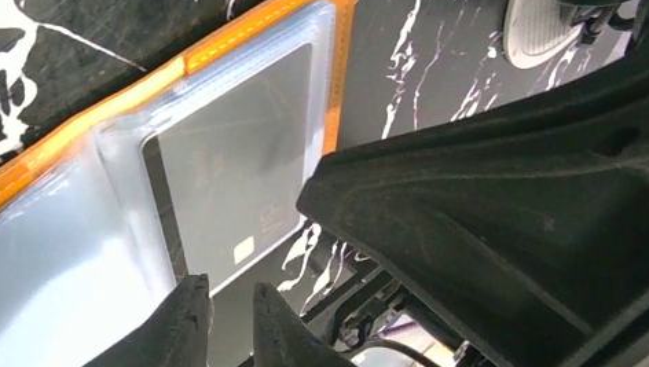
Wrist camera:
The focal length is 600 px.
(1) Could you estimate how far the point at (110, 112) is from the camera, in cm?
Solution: It's roughly 13 centimetres from the lens.
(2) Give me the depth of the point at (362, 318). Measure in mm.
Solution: Somewhere near 428 millimetres.
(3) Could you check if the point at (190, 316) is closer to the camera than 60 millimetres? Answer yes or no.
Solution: no
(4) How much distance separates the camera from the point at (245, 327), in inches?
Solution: The camera is 11 inches from the point at (245, 327).
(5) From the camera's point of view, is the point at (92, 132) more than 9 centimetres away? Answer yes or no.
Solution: yes
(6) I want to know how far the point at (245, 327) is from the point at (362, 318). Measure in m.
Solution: I'd say 0.16 metres.
